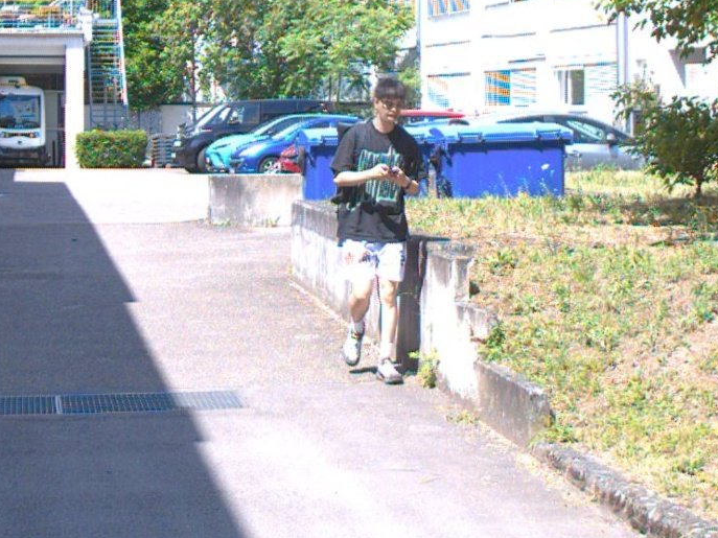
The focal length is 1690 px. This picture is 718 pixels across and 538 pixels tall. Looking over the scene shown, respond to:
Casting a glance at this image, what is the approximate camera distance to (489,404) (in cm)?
905

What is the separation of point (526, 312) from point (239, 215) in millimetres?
13283

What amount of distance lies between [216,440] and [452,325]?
176cm

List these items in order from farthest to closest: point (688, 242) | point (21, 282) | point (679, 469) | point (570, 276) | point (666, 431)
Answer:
point (21, 282) > point (688, 242) > point (570, 276) > point (666, 431) > point (679, 469)

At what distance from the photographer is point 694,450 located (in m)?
7.57

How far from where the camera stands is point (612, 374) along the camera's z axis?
342 inches

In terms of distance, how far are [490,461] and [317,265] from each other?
617 centimetres

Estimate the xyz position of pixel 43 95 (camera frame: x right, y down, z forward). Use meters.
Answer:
(-9.86, -5.16, 52.08)

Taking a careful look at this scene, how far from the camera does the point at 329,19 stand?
56.2 metres

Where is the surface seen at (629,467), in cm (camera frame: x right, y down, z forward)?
(117, 82, 757)

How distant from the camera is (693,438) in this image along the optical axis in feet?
25.3

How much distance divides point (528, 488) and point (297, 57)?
4816 cm

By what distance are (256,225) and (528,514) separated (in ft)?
51.0

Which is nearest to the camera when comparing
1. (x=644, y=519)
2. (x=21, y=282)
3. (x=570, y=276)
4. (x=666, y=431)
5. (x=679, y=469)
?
(x=644, y=519)

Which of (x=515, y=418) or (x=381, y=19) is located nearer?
(x=515, y=418)

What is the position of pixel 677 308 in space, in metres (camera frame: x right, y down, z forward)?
(1.68, 0.19, 9.14)

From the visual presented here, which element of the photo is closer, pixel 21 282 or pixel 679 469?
pixel 679 469

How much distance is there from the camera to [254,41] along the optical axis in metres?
57.4

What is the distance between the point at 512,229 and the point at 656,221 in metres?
1.28

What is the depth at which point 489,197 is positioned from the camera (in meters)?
14.6

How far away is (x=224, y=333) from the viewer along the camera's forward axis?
40.4 feet

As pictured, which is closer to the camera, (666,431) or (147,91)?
(666,431)

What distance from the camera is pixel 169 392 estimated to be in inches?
393
